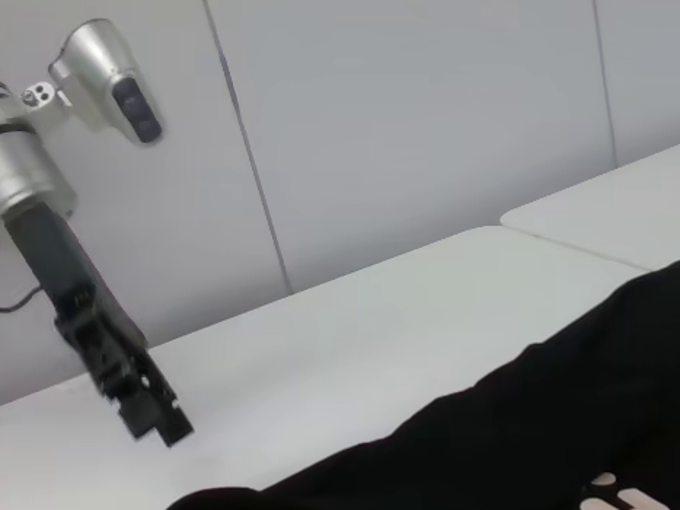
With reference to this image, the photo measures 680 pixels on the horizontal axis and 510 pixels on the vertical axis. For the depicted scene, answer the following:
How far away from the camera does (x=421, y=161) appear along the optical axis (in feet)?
2.996

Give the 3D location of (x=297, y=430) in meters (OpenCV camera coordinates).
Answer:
(-0.028, 0.117, 0.583)

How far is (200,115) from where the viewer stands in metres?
0.834

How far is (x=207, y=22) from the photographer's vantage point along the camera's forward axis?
818 millimetres

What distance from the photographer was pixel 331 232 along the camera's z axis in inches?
35.39

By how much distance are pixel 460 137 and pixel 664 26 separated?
259mm

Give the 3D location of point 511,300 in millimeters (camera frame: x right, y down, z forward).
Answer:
(135, 36, 693)

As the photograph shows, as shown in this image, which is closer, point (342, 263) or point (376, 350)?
point (376, 350)

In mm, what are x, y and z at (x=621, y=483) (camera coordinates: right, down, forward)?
(139, 113, 435)

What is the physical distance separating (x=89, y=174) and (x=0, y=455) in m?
0.268

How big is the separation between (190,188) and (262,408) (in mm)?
291

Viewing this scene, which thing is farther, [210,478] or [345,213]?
[345,213]

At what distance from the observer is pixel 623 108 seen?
975 mm

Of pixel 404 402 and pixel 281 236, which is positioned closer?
pixel 404 402

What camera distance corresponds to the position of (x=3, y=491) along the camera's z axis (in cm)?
61.2

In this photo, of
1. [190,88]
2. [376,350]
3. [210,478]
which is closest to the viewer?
[210,478]

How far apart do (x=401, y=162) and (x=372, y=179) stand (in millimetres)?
36

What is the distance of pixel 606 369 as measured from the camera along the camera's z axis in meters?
0.545

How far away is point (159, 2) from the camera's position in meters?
0.801

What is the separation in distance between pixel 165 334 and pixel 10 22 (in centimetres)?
31.1

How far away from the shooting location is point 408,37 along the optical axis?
88.0cm

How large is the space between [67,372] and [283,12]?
0.395 meters

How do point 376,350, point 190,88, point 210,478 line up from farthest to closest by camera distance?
point 190,88
point 376,350
point 210,478
